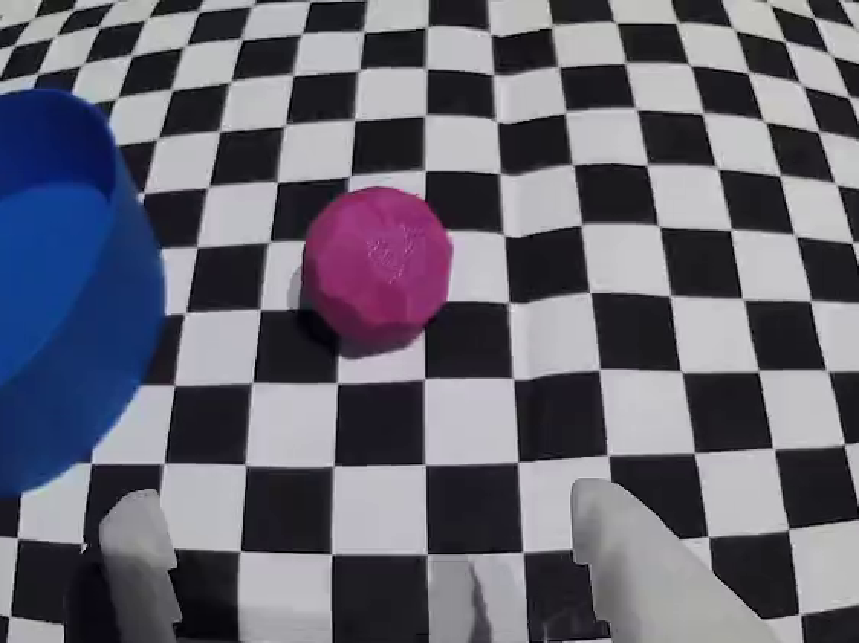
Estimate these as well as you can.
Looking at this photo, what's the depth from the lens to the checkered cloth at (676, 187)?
21.5cm.

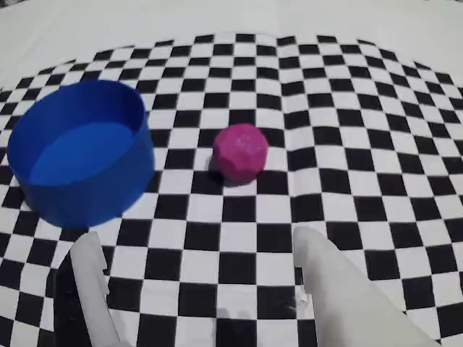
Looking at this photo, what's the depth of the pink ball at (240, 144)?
22.6cm.

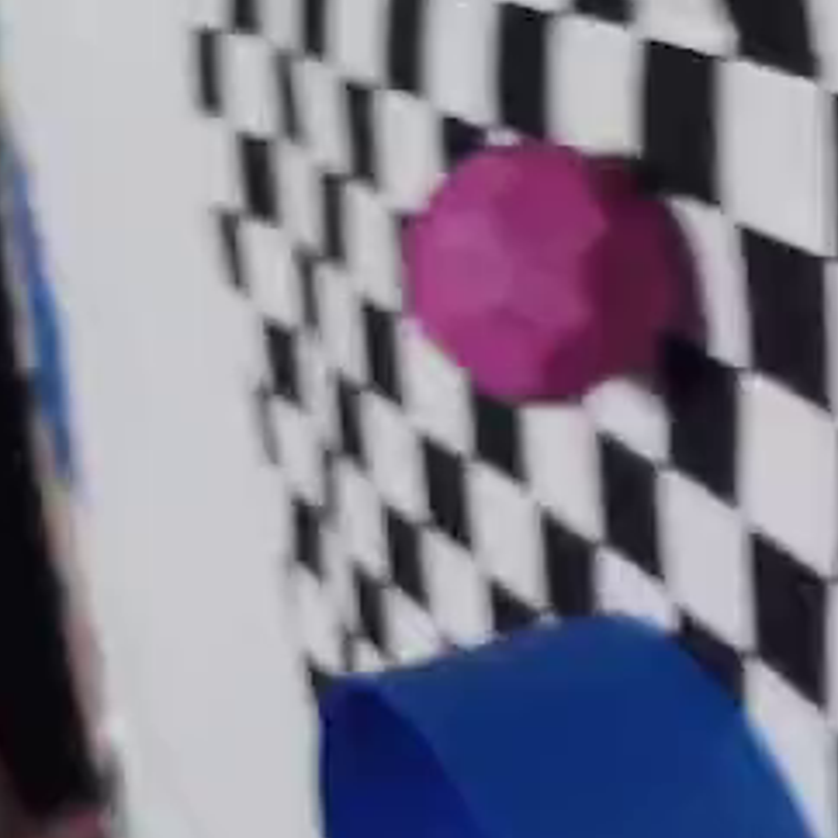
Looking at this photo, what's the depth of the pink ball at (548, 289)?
22.2cm.

